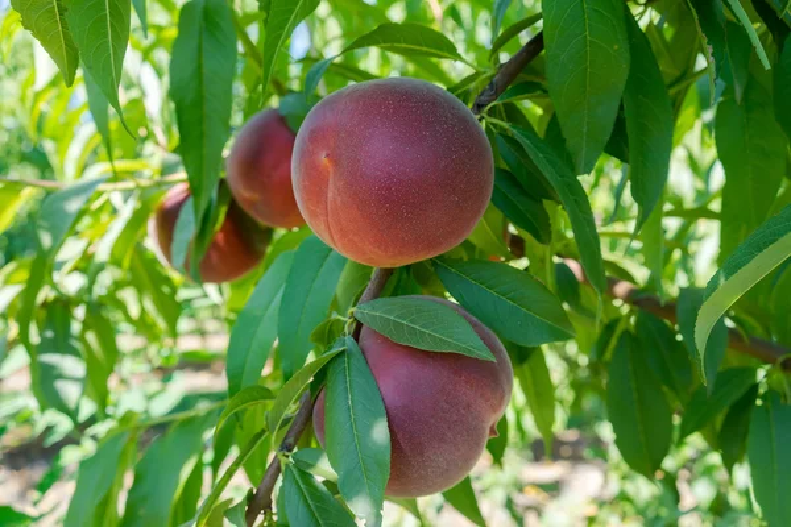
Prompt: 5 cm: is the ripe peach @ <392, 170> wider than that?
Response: Yes

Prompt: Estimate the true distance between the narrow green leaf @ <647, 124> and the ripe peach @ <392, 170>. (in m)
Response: 0.110 m

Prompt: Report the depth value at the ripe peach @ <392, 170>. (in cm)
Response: 42.3 cm

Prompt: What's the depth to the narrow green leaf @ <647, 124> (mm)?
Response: 455 mm

